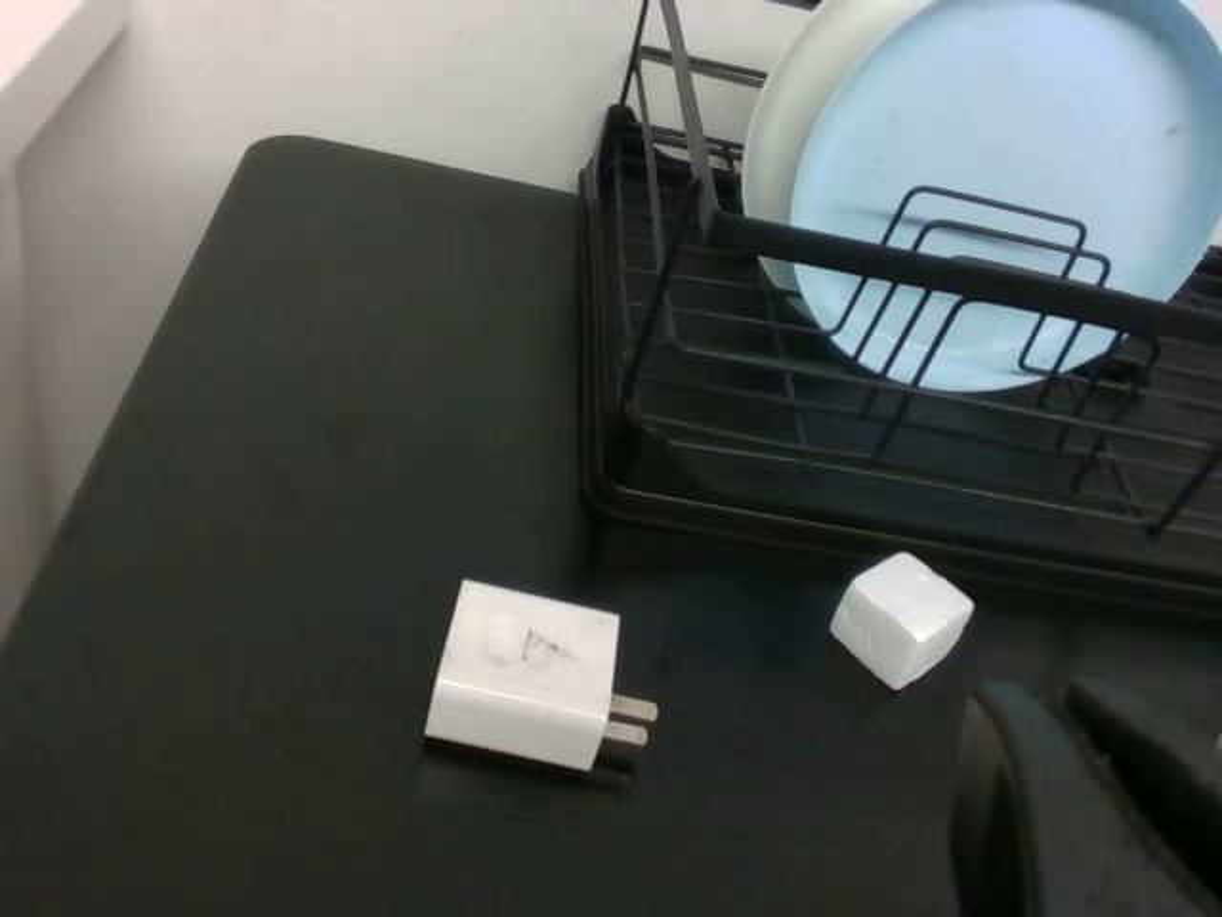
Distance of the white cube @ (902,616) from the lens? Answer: 423 mm
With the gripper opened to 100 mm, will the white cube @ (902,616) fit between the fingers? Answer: yes
